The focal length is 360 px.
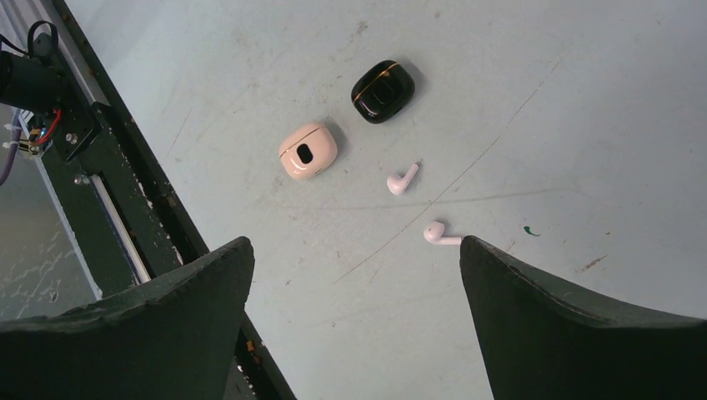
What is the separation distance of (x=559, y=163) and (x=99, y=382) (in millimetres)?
297

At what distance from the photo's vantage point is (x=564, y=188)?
0.271m

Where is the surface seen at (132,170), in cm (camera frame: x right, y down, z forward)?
(-26.8, -3.6, 42.7)

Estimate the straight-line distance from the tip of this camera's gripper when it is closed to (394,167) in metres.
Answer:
0.178

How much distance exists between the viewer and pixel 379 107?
307 millimetres

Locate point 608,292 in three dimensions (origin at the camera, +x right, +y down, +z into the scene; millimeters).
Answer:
(180, 66, 254)

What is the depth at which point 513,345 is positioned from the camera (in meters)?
0.098

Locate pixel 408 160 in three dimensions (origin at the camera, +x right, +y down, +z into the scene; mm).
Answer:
(46, -35, 314)

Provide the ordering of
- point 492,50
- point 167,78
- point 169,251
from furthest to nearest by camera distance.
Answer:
point 167,78
point 169,251
point 492,50

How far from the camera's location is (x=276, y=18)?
37.9cm

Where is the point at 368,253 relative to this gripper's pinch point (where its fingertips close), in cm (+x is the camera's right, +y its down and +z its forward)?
(1.2, 2.9, 16.8)

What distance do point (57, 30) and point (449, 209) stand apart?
1.921 ft

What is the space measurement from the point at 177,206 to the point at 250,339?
0.171 metres

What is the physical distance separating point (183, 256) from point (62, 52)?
353 millimetres

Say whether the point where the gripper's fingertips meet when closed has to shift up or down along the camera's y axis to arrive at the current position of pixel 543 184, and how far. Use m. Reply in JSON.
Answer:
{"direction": "up", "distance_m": 0.030}

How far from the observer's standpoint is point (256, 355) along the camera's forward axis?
1.184ft

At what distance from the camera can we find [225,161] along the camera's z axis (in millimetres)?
383

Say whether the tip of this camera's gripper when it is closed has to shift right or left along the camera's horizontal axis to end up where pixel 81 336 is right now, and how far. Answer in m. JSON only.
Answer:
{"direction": "left", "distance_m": 0.044}

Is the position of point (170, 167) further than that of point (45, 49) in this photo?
No

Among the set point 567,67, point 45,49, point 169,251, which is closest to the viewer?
point 567,67

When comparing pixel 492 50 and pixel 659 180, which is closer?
pixel 659 180

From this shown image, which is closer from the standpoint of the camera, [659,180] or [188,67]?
[659,180]

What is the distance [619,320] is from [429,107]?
27.1 cm

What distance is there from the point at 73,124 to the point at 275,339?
38.9cm

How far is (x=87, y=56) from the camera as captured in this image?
48.3cm

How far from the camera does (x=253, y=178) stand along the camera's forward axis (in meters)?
0.367

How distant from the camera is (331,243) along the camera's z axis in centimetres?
33.1
